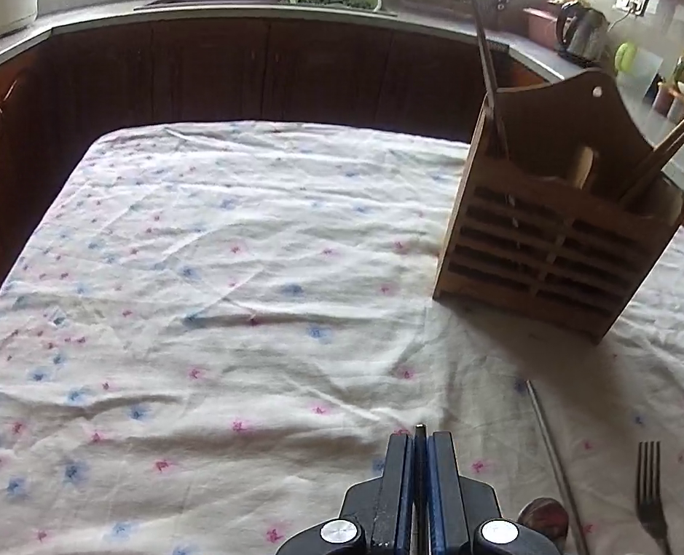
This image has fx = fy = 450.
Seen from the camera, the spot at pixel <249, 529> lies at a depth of 186 millimeters.
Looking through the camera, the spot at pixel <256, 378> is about 255 millimeters away.
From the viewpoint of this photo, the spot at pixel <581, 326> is 308 millimeters away.
